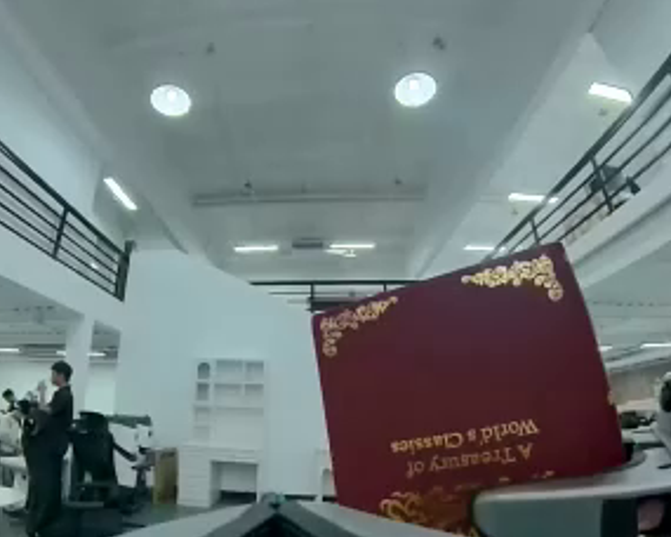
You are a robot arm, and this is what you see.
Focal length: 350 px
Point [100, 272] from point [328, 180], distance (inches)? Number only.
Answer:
186.1
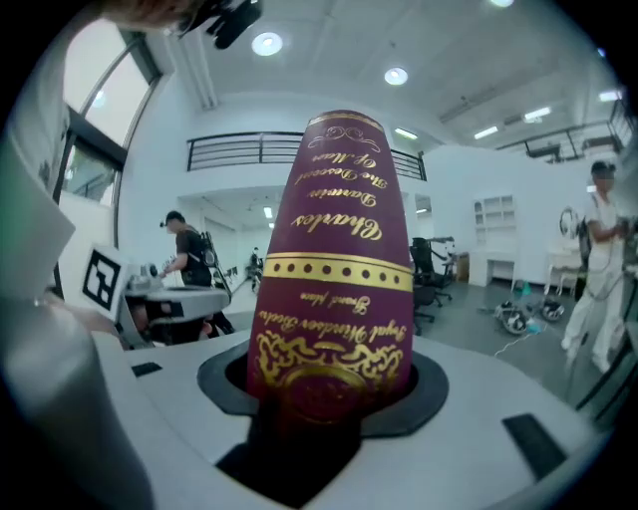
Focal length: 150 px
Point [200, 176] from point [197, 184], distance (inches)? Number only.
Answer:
6.6
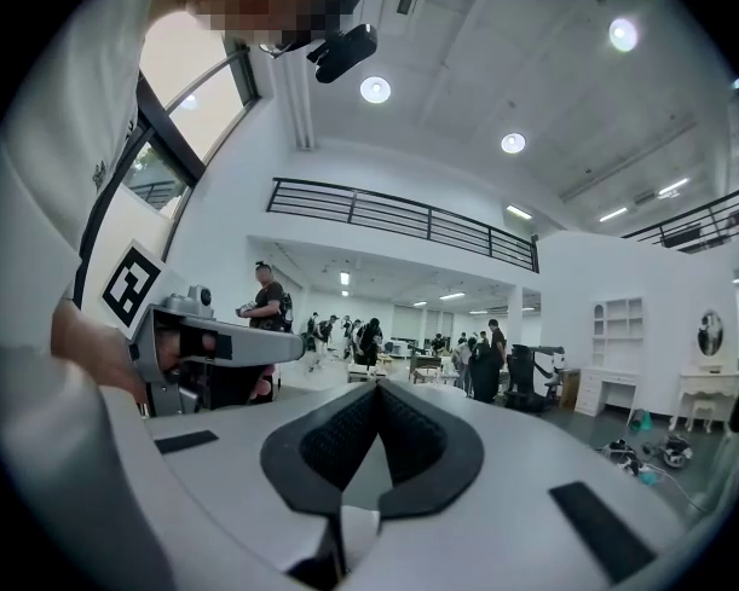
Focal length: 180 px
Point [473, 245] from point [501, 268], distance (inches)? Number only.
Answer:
30.2
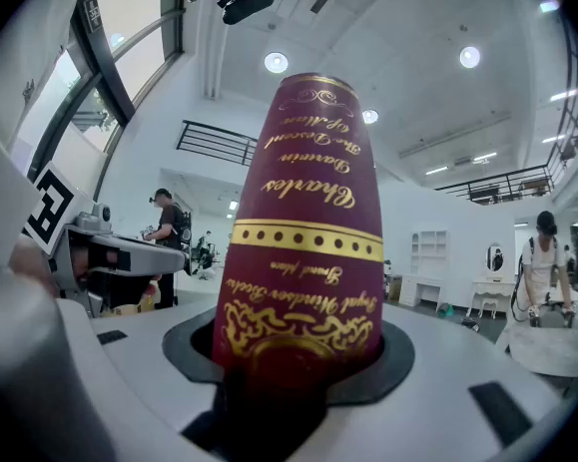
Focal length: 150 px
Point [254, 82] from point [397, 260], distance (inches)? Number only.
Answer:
247.7
